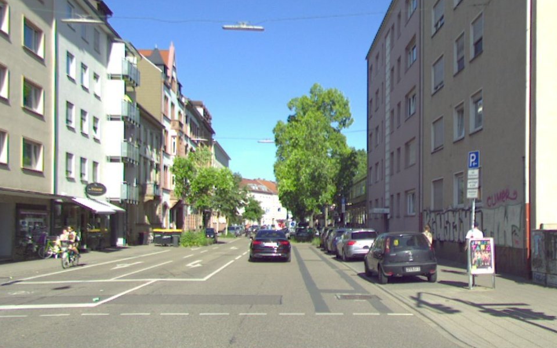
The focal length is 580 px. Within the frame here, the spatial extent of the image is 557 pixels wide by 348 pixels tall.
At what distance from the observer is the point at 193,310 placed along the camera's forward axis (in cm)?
1094

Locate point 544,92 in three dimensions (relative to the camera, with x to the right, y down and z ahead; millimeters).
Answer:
(7501, -2224, 15858)

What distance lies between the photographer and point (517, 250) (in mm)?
17040

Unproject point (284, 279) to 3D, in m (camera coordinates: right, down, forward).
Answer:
(0.20, 3.15, 17.56)

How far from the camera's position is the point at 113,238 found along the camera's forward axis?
4418cm

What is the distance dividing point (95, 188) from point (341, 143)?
38.8 metres

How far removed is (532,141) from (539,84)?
156 centimetres

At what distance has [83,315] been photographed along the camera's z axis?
404 inches

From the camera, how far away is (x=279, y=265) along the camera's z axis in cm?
2420

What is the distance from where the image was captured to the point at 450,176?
24.1 meters

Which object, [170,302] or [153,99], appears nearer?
[170,302]

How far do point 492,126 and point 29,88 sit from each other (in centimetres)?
2201

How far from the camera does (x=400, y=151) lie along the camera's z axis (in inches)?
1366

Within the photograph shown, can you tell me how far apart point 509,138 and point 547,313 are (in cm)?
897

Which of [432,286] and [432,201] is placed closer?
[432,286]

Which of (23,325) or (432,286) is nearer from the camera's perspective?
(23,325)

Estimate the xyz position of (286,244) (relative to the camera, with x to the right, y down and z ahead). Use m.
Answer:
(0.39, 2.92, 24.63)

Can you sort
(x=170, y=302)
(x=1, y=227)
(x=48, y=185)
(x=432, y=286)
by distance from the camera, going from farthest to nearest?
(x=48, y=185), (x=1, y=227), (x=432, y=286), (x=170, y=302)

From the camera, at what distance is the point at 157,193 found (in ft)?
170

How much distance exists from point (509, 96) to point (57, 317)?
14.3 metres

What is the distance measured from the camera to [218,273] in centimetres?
1995

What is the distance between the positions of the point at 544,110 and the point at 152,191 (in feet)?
128

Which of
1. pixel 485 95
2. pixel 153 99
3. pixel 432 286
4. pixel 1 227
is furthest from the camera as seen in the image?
pixel 153 99
